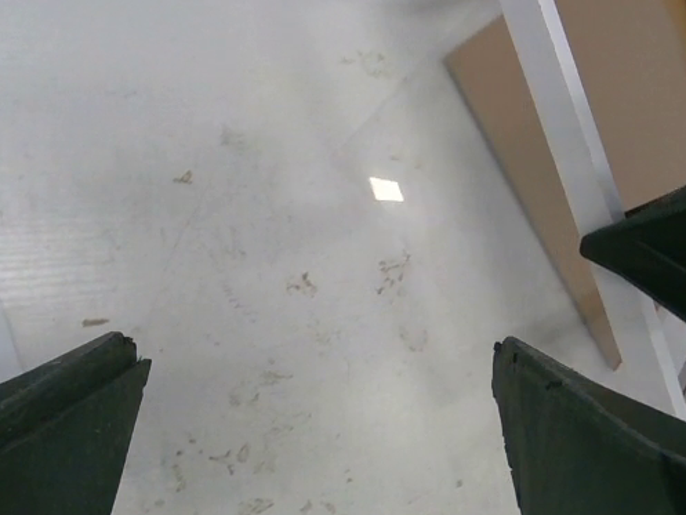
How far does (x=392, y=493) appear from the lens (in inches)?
15.47

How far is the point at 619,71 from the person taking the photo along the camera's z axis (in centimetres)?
55.7

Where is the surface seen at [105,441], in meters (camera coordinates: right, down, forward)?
(-0.050, 0.039, 0.124)

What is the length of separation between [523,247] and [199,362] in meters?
0.274

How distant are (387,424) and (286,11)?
27.4 cm

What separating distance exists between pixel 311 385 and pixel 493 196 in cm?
20.8

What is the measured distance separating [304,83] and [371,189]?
0.267 ft

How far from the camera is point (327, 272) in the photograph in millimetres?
381

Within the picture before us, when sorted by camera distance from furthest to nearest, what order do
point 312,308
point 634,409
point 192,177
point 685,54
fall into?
point 685,54 → point 312,308 → point 192,177 → point 634,409

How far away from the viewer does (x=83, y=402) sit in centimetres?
11.3

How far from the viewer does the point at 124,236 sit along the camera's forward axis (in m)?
0.317

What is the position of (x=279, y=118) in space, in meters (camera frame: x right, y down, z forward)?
(-0.039, -0.086, 0.371)

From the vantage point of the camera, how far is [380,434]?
0.391 meters

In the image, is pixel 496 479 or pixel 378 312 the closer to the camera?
pixel 378 312

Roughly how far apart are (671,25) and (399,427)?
0.499 meters

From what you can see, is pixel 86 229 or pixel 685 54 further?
pixel 685 54

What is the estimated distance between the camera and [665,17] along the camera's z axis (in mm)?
605

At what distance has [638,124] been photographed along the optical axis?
567mm

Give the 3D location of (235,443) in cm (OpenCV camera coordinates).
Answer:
(-6.2, 10.7, 33.9)

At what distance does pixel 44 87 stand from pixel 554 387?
0.963 ft

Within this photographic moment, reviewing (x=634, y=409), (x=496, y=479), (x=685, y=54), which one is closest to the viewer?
(x=634, y=409)

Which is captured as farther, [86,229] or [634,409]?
[86,229]

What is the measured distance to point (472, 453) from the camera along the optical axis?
1.419 feet
